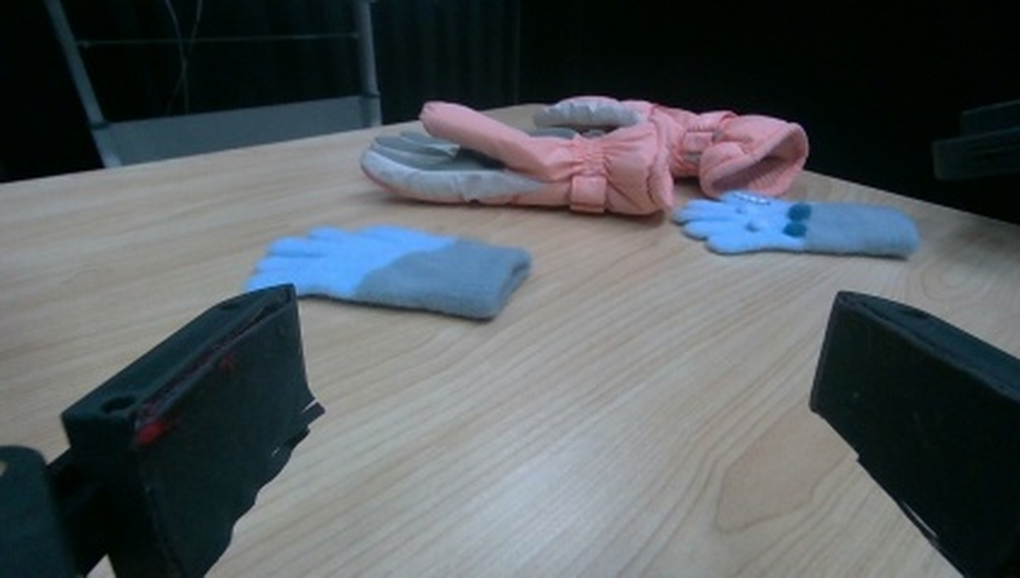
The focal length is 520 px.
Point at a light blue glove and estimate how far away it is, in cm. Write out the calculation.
Position in the image: (744, 222)
Opposite edges: (677, 221), (912, 225)
Size in the image = √((912 - 677)² + (225 - 221)²) = 235 px
Physical size ≈ 13.6 cm
Depth = focal length × physical size / size in the image = 520 × 13.6 / 235 = 30.1 cm
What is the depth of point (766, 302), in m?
0.258
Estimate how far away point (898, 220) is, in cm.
31.6
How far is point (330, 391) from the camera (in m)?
0.193
